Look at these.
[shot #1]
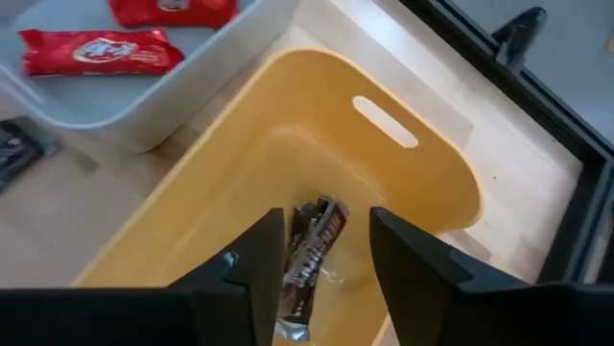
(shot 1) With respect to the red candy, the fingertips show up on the right side of the frame.
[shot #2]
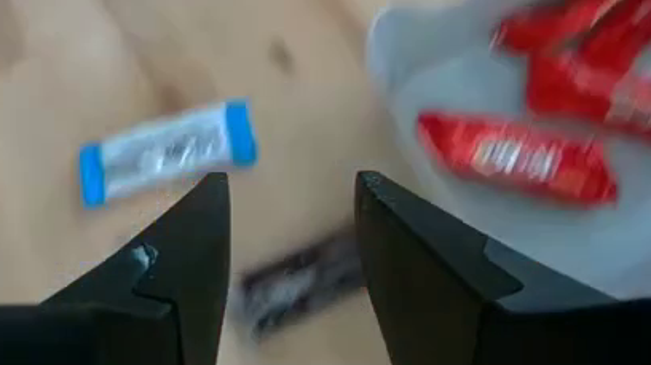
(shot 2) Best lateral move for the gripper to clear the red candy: left.
